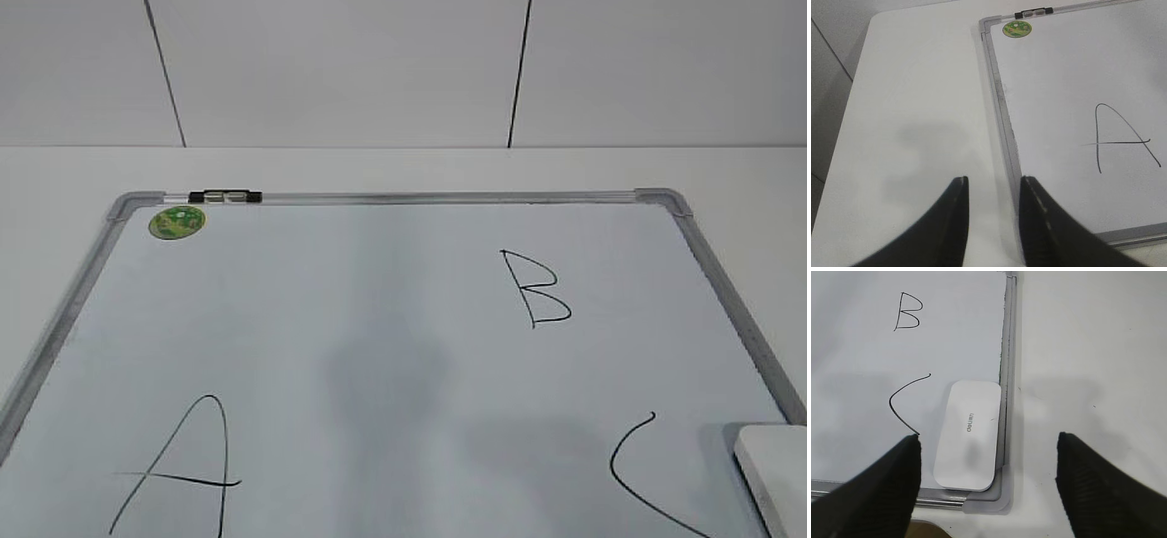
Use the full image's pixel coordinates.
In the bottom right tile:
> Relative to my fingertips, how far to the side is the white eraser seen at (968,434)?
1.7cm to the left or so.
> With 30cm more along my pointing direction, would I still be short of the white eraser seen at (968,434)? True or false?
False.
